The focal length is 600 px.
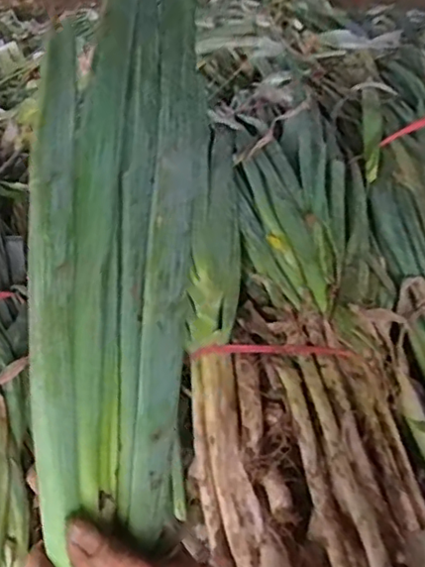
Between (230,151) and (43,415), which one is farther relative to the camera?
(230,151)

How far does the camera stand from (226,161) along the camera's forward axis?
97.2 centimetres

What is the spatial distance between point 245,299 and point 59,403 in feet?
1.96

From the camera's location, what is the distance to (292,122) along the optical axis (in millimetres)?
985

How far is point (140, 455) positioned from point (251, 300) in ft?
1.80

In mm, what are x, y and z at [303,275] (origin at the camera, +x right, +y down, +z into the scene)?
(118, -13, 841)

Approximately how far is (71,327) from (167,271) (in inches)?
2.47

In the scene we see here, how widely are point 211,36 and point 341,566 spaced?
1.48m

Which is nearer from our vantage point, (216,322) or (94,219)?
(94,219)

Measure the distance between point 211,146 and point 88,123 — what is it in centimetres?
70.7

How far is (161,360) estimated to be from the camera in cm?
30.2

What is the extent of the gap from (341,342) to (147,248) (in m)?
0.52

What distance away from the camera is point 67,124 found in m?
0.27

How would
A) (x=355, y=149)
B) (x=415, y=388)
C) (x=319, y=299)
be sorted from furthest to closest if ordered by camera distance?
(x=355, y=149) > (x=415, y=388) > (x=319, y=299)

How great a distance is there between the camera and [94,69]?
0.29m

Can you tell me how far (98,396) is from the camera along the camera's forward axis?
28.4cm

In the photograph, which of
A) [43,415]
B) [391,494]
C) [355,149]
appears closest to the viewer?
[43,415]

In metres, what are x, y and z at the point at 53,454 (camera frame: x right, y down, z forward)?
(-0.071, 0.076, 0.265)

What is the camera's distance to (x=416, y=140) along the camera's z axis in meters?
1.03

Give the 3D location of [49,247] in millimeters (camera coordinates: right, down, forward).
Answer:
(-73, -16, 261)

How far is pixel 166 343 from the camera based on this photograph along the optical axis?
306mm

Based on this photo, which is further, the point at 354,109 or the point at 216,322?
the point at 354,109

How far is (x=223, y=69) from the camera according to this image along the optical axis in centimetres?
160.6
